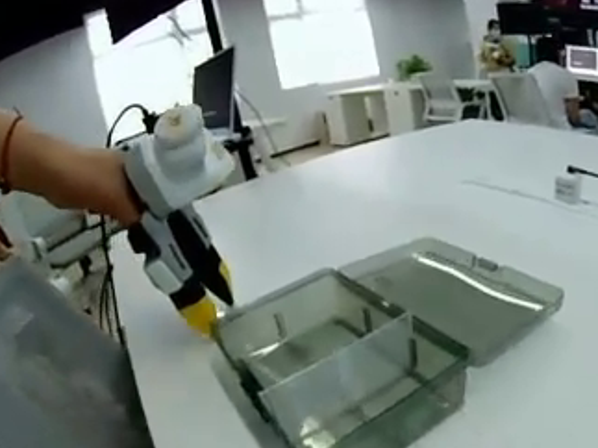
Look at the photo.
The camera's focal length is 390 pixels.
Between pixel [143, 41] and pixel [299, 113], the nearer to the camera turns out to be pixel [143, 41].
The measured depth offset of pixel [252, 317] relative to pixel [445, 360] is 0.08 meters.
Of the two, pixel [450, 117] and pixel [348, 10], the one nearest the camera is pixel [450, 117].
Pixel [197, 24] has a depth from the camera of 4.64 meters.
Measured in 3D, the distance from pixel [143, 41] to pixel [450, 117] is 3.84 meters.
